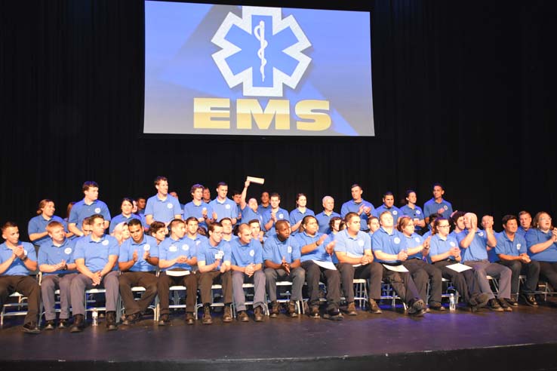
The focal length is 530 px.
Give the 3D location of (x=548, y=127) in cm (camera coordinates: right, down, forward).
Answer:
(477, -103, 929)

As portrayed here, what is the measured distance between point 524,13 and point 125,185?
763 centimetres

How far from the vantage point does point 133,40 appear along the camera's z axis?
841 centimetres

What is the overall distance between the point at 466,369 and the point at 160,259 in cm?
318

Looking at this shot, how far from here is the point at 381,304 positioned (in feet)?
20.7

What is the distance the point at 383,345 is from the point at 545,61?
24.1 ft

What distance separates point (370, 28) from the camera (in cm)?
905

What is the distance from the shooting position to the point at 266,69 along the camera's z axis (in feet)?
27.9

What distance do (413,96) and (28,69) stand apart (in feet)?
20.8

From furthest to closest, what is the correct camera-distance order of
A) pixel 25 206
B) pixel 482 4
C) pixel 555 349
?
pixel 482 4, pixel 25 206, pixel 555 349

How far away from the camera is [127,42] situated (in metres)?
8.40

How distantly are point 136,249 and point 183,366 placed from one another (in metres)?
2.08

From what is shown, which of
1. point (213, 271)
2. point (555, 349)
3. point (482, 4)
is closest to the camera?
point (555, 349)

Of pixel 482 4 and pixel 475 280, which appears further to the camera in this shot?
pixel 482 4

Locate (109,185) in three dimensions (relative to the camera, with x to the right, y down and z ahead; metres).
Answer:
(-2.65, 0.01, 8.27)

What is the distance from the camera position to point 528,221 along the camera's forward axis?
6.63 m

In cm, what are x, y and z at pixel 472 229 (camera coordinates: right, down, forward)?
(224, 51, 607)

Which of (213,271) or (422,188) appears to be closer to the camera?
(213,271)

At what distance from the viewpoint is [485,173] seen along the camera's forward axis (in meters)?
9.61

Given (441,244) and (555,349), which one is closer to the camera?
(555,349)

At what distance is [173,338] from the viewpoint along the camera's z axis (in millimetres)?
4535

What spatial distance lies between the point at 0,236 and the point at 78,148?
6.35ft

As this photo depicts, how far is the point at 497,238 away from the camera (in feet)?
21.2
